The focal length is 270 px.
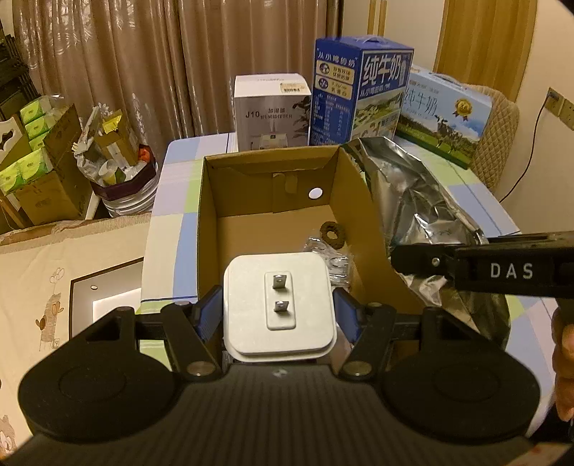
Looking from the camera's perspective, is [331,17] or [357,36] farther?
[331,17]

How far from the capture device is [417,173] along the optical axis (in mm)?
153

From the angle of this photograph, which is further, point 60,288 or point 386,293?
point 60,288

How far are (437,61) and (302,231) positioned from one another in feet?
2.20

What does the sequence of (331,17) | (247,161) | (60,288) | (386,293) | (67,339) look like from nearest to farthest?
(386,293) < (247,161) < (67,339) < (60,288) < (331,17)

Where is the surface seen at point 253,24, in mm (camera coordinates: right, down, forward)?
(-140, -1070, 1114)

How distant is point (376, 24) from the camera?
79.4 centimetres

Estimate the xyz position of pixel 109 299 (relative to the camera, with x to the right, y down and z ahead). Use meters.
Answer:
(-0.472, 0.202, 0.613)

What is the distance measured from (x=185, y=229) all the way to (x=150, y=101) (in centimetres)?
126.0

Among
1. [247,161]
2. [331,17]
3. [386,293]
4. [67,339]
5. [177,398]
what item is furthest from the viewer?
[331,17]

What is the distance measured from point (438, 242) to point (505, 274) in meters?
0.06

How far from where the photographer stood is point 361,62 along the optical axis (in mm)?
341

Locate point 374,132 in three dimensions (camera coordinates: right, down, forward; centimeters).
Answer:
(19.5, -19.6, 50.3)

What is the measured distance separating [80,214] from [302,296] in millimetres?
1108

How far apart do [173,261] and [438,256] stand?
0.38 meters

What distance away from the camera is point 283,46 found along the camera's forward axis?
1186 millimetres

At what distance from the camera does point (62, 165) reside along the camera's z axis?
2.470 ft

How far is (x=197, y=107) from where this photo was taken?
135.9cm

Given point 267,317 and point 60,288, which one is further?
point 60,288

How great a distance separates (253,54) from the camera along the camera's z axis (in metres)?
1.24

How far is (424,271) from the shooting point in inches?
5.46

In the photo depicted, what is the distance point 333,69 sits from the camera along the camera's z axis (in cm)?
38.0

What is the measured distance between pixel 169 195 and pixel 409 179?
0.47 meters
